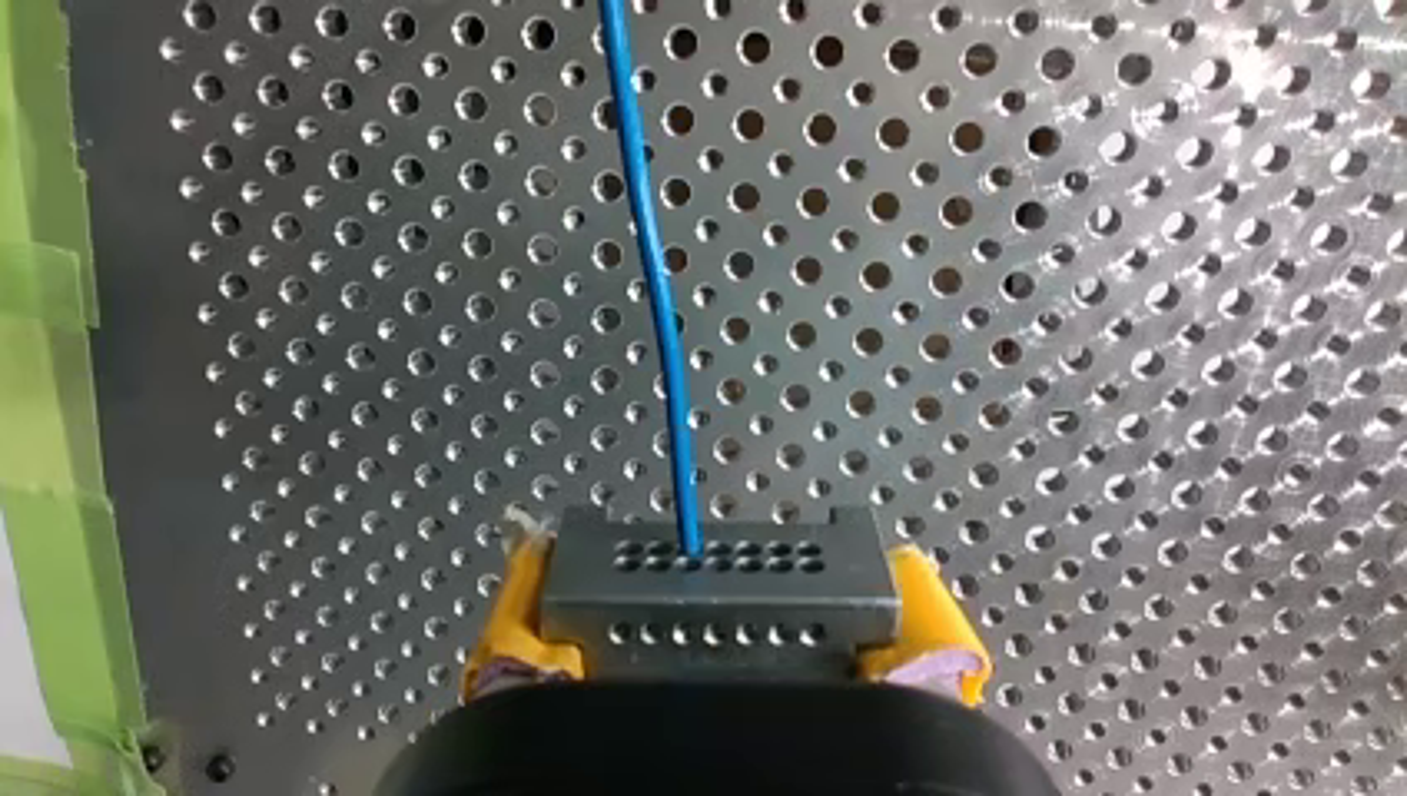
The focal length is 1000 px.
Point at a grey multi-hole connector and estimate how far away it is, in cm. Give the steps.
Pixel: (764, 608)
Endpoints: (545, 593), (894, 593)
Size in the image = 894 − 545 = 349 px
Physical size ≈ 4.3 cm
Distance from the camera = focal length × physical size ÷ size in the image = 1000 × 4.3 ÷ 349 = 12.3 cm
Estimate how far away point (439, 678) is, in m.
0.368
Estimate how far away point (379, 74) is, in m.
0.288
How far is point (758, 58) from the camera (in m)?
0.276
